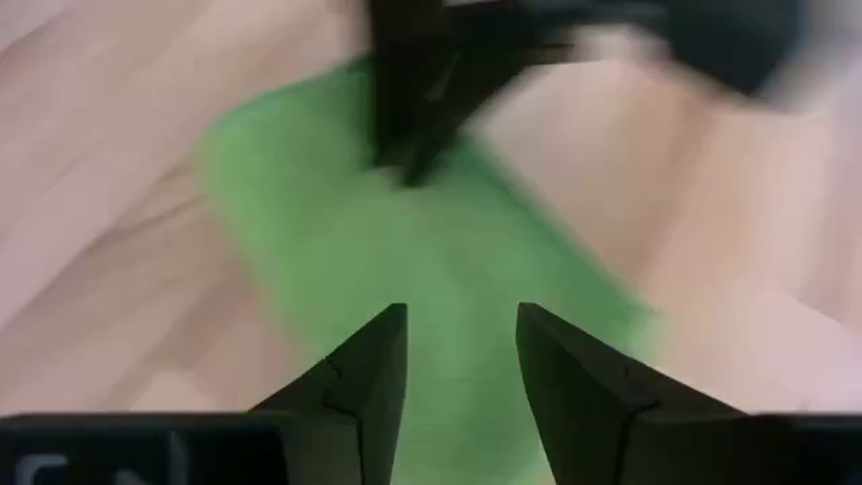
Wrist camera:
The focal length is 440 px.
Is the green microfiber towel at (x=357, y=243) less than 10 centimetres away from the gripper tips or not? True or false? true
